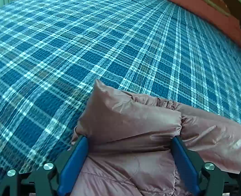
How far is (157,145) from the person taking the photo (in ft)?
0.35

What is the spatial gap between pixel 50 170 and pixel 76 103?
0.08 m

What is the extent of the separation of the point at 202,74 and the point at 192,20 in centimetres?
48.2

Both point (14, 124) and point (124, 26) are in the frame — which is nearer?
point (14, 124)

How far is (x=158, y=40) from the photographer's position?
26.2cm

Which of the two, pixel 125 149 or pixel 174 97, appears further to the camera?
pixel 174 97

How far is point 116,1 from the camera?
1.187ft

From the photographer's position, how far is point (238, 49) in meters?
0.64

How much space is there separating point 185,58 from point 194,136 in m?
0.19

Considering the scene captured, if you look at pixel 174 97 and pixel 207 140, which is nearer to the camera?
pixel 207 140

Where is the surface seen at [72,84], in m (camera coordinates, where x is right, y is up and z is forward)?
(-0.052, 0.015, 0.145)

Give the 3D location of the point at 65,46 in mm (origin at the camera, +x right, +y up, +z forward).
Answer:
(-78, 71, 177)

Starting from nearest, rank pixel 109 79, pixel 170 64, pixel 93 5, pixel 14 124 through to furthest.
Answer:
1. pixel 14 124
2. pixel 109 79
3. pixel 170 64
4. pixel 93 5

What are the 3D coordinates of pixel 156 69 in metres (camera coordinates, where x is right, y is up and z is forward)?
(0.053, 0.042, 0.202)

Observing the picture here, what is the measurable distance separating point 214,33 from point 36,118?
2.646 feet

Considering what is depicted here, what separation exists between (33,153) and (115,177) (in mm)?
70

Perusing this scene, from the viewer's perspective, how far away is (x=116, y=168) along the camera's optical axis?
0.10m

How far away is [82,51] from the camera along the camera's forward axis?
0.592ft

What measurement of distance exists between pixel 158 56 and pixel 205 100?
0.353 ft

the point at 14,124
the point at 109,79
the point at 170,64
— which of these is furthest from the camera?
the point at 170,64

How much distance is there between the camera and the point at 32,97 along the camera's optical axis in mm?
122

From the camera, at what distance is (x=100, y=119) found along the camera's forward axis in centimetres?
10.9

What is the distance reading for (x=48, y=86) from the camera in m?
0.14
